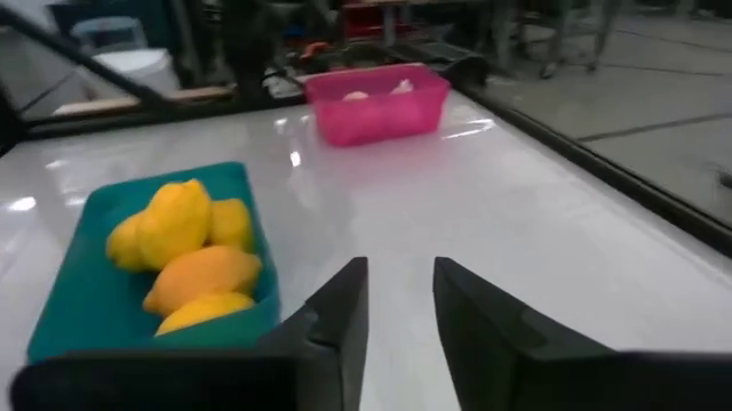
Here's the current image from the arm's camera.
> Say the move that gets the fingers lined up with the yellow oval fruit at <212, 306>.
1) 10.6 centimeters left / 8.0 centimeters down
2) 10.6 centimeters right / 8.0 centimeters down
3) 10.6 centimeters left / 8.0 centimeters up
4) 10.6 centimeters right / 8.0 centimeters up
1)
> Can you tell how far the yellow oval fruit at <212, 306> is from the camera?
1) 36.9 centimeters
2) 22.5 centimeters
2)
